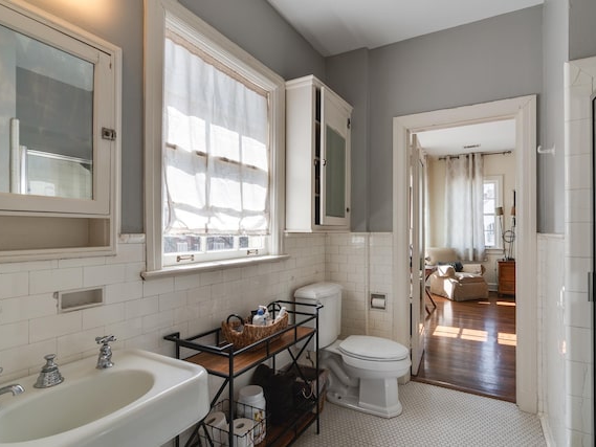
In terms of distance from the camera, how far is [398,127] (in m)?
2.73

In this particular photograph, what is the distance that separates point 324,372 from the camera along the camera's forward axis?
2418 mm

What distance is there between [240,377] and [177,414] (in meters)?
1.01

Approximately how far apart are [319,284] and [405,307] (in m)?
0.73

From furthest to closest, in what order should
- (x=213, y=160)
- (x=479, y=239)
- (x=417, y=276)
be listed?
(x=479, y=239) → (x=417, y=276) → (x=213, y=160)

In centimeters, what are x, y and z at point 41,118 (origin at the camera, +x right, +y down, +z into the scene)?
(-85, -35, 115)

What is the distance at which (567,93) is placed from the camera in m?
1.46

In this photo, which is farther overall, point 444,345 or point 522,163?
point 444,345

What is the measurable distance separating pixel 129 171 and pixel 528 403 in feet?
9.30

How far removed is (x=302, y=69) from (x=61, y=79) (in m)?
1.85

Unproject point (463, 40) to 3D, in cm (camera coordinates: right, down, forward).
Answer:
(128, -141, 252)

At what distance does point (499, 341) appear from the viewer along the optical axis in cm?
360

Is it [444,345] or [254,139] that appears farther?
[444,345]

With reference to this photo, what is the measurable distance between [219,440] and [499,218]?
21.0ft

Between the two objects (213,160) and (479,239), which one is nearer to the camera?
(213,160)

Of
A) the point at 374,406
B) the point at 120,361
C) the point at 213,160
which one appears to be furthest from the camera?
the point at 374,406

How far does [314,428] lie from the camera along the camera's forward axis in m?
2.12

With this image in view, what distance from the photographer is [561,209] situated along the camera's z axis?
157 centimetres

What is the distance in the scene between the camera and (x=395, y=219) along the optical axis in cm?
272

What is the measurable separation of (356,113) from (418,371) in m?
2.33

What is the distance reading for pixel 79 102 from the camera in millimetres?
1251

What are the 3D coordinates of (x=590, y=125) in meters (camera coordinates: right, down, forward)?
(1.27, -0.43, 1.40)

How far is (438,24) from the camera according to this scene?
252 centimetres
